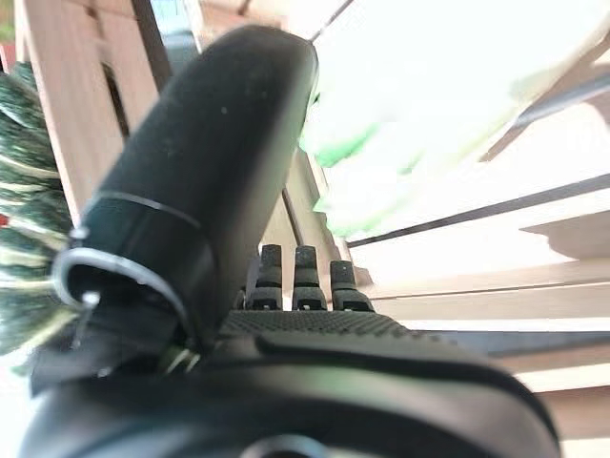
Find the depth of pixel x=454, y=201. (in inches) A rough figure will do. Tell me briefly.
Pixel x=454, y=201 lies at roughly 13 inches from the camera.

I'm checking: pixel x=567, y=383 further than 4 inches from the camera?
yes

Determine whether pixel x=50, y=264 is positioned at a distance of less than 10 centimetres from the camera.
no

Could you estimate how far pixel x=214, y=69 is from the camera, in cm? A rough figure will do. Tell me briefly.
Along the camera's viewing axis, pixel x=214, y=69 is 7 centimetres out.

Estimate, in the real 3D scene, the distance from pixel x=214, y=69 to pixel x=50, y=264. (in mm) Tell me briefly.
The real-world distance between pixel x=214, y=69 and pixel x=50, y=264 is approximately 299 millimetres.

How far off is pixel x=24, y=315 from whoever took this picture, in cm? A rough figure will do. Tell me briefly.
Pixel x=24, y=315 appears at a camera distance of 27 centimetres.

